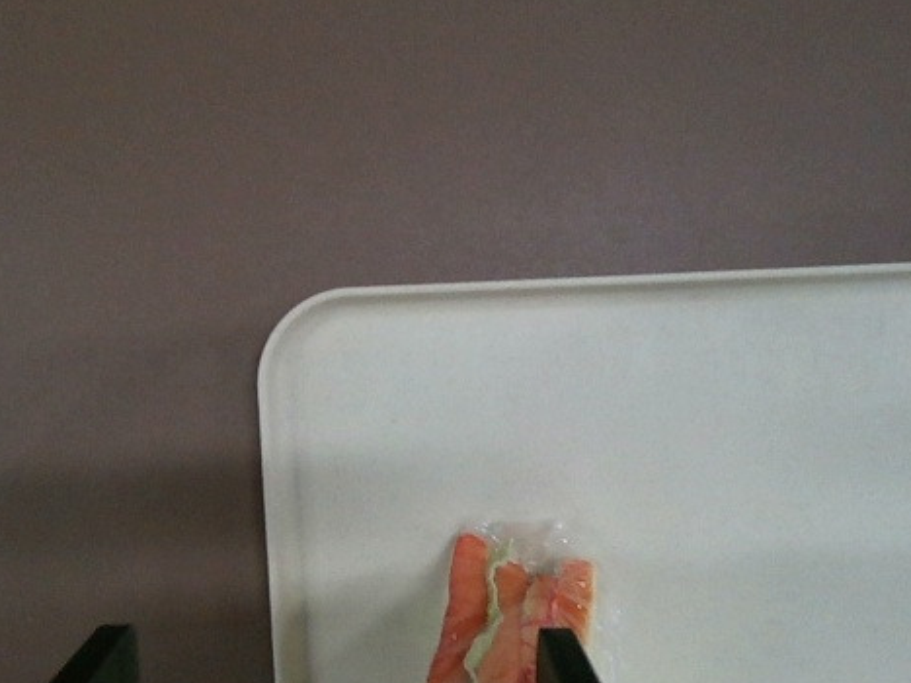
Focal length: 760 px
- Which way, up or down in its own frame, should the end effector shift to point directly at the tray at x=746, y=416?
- up
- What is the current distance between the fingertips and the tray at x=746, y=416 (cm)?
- roughly 19.3cm
